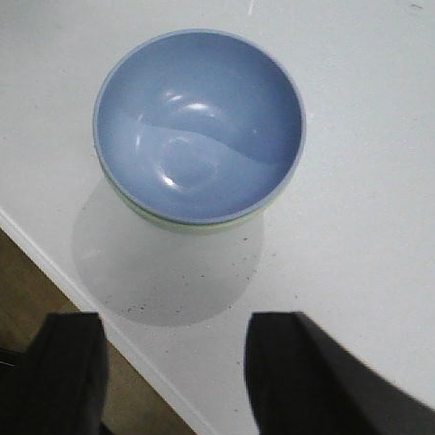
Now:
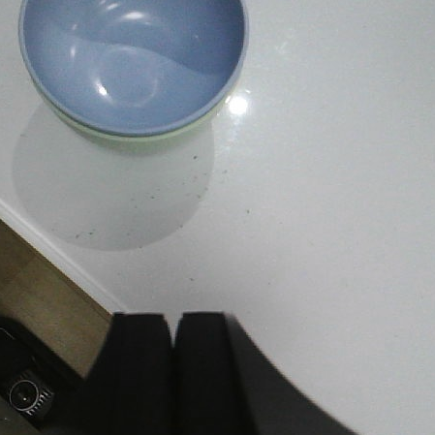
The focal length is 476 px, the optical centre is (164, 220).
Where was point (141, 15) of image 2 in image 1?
[202, 107]
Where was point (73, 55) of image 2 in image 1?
[137, 141]
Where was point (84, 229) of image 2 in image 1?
[136, 303]
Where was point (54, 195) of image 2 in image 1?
[110, 268]
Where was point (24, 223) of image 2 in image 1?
[80, 293]
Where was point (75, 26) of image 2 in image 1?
[141, 115]
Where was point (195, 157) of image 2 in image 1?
[245, 239]
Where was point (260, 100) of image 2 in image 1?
[310, 187]
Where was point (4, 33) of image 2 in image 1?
[73, 112]
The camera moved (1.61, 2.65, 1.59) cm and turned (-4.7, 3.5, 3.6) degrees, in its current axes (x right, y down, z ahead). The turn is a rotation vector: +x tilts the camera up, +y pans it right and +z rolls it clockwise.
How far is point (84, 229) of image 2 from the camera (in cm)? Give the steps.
Match in image 1: (136, 303)
Lens distortion: small
Corrected for the turn = (136, 303) rotated by (4.7, -3.5, -3.6) degrees = (111, 266)
Parallax in y = 266 - 229 = 37 px
Pixels from centre = 266 - 220 = 46 px
Depth = (focal length * move down - pixels from centre * move ahead) / parallax = (476 * 2.65 - 46 * 1.59) / 37 = (1261.4 - 73.14) / 37 = 1188.26 / 37 = 32.1 cm
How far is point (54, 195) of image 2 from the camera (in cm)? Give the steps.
Match in image 1: (110, 268)
Lens distortion: small
Corrected for the turn = (110, 268) rotated by (4.7, -3.5, -3.6) degrees = (83, 233)
Parallax in y = 233 - 195 = 38 px
Pixels from centre = 233 - 220 = 13 px
Depth = (focal length * move down - pixels from centre * move ahead) / parallax = (476 * 2.65 - 13 * 1.59) / 38 = (1261.4 - 20.67) / 38 = 1240.73 / 38 = 32.7 cm
